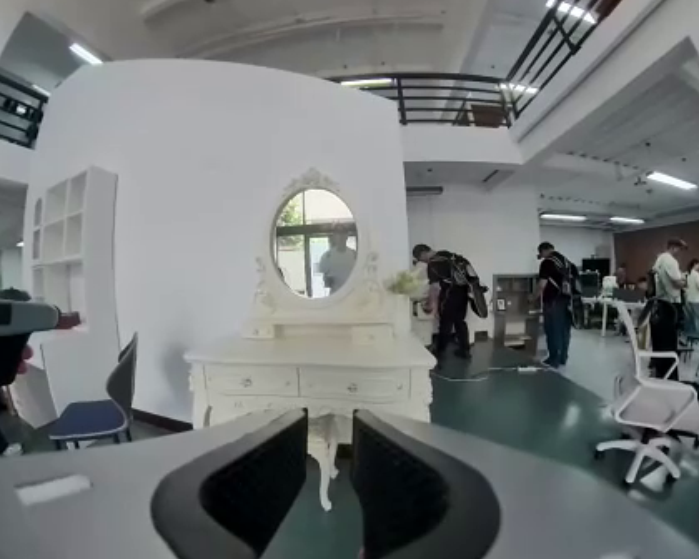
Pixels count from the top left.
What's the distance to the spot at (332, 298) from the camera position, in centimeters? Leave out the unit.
123.5

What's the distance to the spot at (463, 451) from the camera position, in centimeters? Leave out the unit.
6.7

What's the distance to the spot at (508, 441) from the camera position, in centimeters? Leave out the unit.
128.2

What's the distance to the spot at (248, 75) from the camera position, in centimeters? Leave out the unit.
125.2

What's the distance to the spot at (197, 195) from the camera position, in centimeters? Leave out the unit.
127.8

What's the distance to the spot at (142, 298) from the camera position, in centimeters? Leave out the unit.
135.5

